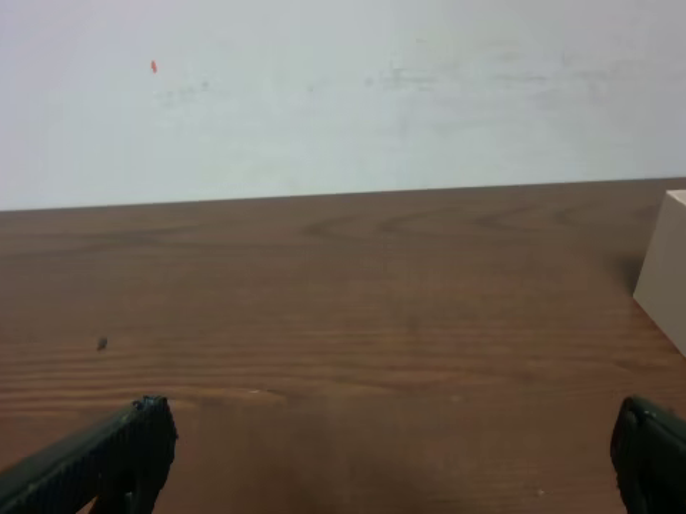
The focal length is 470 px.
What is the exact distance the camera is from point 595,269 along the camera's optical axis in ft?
1.40

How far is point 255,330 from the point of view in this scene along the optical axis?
1.274 ft

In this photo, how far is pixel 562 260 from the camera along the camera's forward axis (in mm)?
443

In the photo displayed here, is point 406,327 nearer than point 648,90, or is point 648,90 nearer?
point 406,327

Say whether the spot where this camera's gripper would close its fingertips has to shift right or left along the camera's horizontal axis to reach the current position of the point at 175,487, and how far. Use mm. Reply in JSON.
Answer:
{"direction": "left", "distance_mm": 103}

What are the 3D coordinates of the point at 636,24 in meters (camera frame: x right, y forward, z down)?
(0.337, 0.500, -0.267)

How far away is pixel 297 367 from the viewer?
34.7cm

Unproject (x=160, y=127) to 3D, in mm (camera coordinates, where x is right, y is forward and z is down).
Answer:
(-213, 568, -153)

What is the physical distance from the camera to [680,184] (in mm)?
573

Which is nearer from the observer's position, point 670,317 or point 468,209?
point 670,317

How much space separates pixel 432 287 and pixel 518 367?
0.381 ft

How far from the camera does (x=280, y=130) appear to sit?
1.862 feet

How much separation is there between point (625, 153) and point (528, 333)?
370 millimetres

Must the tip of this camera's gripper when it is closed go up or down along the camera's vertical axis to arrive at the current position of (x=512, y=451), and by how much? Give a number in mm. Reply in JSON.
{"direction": "down", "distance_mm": 84}

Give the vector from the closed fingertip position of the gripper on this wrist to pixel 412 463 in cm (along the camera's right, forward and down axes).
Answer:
(3.3, 17.5, 8.8)

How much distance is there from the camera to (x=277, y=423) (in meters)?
0.30

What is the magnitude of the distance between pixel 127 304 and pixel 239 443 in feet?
0.66

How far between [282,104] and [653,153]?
1.588ft

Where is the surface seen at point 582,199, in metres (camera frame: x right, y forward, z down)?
(0.300, 0.555, -0.073)

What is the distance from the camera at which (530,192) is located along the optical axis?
580mm

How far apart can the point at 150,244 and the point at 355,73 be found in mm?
297

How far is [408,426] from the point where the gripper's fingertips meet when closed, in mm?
215

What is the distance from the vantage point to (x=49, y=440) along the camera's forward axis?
1.015ft

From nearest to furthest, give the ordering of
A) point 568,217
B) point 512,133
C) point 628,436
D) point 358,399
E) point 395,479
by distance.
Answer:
point 628,436 → point 395,479 → point 358,399 → point 568,217 → point 512,133

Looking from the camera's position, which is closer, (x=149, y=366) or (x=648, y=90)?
(x=149, y=366)

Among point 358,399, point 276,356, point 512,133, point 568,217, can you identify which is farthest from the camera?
point 512,133

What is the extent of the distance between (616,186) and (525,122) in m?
0.16
